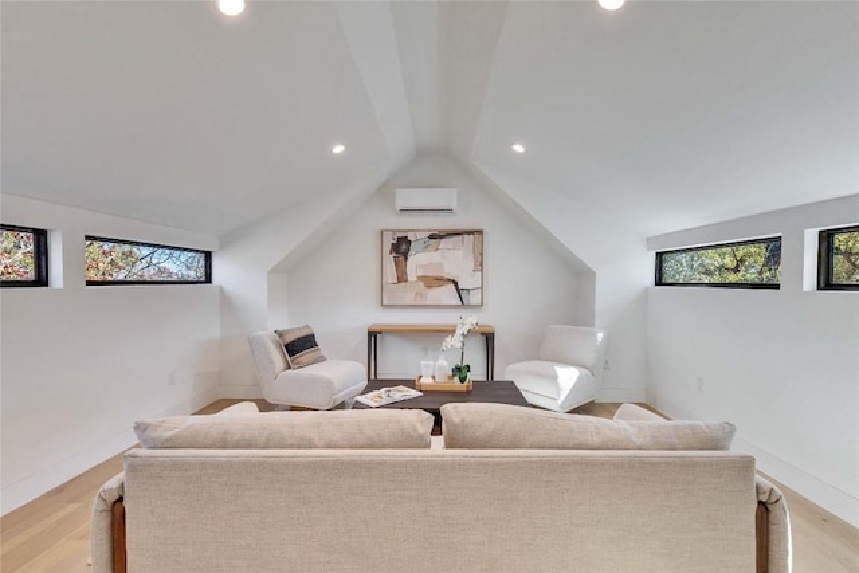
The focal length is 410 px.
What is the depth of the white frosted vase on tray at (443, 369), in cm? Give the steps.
Opposite edges: (442, 353), (442, 382)
Physical size: about 22.1 cm
Size in pixels = 382 - 353 = 29 px
Distance = focal length * physical size / size in pixels = 410 * 22.1 / 29 = 312.4 cm
